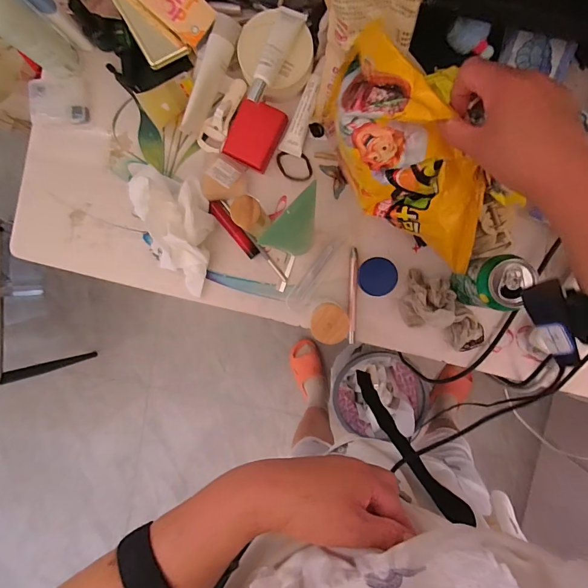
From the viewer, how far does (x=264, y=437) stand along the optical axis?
1.336 metres

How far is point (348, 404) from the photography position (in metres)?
1.045

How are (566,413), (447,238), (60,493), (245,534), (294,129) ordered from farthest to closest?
(60,493) > (566,413) > (294,129) > (447,238) > (245,534)

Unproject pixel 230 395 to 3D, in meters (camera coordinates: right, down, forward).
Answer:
(-0.223, 0.359, 1.327)

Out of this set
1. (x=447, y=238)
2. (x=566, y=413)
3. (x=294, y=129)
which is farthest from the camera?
(x=566, y=413)

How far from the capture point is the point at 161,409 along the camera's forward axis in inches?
52.61

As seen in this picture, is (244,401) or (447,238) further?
(244,401)

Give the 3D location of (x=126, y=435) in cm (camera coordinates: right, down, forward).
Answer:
(-60.4, 51.3, 136.0)

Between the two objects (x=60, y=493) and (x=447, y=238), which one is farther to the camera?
(x=60, y=493)

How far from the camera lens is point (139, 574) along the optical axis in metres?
0.241

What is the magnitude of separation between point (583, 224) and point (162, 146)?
0.522 meters

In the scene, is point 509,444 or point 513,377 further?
point 509,444

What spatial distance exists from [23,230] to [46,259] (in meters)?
0.059

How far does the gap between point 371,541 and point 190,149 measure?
0.516 meters

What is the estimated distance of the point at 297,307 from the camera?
1.774ft

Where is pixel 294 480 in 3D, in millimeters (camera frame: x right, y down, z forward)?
(0, 132, 267)

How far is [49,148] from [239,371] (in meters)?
0.897

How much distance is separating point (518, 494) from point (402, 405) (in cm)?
62.7

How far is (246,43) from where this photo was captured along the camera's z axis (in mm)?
486

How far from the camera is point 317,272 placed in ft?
1.777

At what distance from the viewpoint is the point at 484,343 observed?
1.735ft

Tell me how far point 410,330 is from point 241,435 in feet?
3.299

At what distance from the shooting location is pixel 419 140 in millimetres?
363
